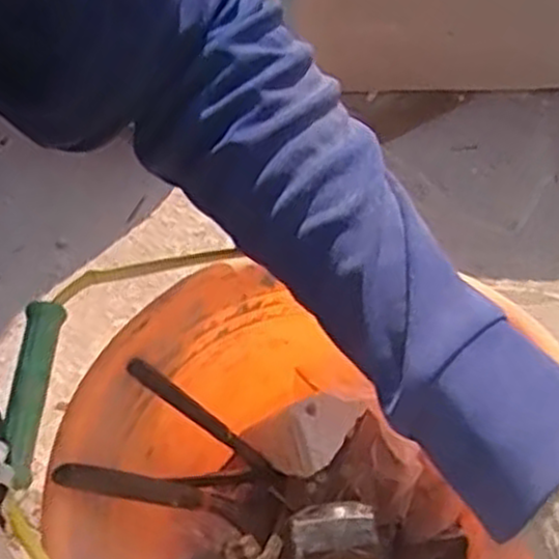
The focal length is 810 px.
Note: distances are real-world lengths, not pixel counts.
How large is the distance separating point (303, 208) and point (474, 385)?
105 mm

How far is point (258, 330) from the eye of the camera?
539mm

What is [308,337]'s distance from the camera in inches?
22.10

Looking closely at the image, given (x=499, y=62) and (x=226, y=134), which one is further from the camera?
(x=499, y=62)

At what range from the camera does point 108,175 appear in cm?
75.0

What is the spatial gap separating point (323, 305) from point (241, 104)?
0.10m

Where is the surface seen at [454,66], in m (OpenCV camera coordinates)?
(0.171, -0.207, 0.778)

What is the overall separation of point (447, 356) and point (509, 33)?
1.717ft

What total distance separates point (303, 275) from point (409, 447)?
206 mm

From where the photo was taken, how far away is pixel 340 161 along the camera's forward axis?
346 mm

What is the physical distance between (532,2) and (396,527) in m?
0.46

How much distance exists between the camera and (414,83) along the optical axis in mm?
797

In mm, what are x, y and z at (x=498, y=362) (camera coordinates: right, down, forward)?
(81, 31, 296)

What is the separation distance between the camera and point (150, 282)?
2.348ft

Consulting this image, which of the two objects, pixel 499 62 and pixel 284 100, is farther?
pixel 499 62

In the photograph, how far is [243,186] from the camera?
35.6 centimetres

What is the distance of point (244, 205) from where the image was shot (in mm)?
363

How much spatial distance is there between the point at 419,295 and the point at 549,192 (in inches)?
18.89

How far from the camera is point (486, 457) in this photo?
29.2 centimetres

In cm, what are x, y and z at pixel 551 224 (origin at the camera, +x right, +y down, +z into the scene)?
(25.2, -5.1, 73.7)
